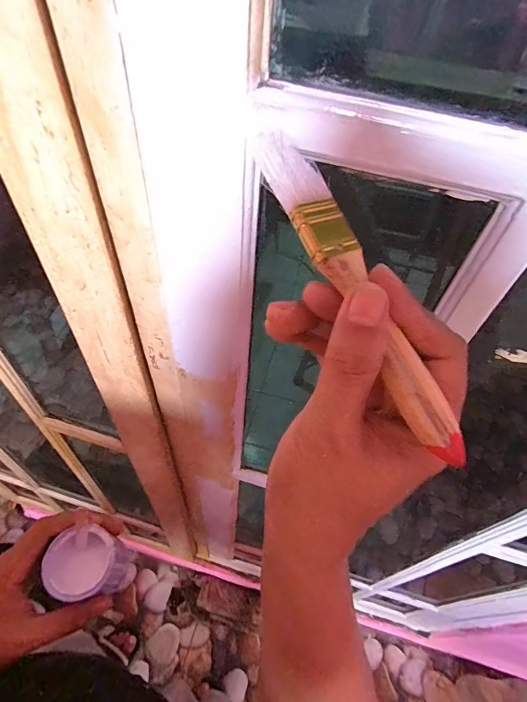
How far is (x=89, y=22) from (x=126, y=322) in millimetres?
208

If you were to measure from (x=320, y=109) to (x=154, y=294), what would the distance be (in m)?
0.182

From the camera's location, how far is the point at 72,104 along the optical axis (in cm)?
20.6

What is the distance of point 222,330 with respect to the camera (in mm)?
325

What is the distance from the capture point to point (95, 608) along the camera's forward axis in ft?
1.093

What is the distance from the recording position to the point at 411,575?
2.401ft

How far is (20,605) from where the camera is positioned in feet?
1.027

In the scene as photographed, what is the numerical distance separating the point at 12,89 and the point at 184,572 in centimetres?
137.7

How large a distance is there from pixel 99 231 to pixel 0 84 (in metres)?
0.088

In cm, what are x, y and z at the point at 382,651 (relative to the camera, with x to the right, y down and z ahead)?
(36.4, 91.7, 119.2)

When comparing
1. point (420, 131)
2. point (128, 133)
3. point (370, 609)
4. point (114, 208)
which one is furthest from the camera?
point (370, 609)

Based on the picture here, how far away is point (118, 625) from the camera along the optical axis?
118.2 cm

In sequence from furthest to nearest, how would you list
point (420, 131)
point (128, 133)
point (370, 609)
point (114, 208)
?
1. point (370, 609)
2. point (114, 208)
3. point (128, 133)
4. point (420, 131)

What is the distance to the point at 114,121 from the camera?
0.207 metres

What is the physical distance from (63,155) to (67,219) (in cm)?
4.6

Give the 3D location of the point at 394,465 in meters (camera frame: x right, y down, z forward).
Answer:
(0.055, 0.048, 0.164)

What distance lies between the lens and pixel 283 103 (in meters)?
0.181

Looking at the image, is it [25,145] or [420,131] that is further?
[25,145]

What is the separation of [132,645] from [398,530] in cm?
92.0

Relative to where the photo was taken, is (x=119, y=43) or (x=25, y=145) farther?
(x=25, y=145)

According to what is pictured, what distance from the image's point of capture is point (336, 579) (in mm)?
192

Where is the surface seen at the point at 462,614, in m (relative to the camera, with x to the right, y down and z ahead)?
(0.445, 0.591, 0.874)

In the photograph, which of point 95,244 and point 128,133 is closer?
point 128,133
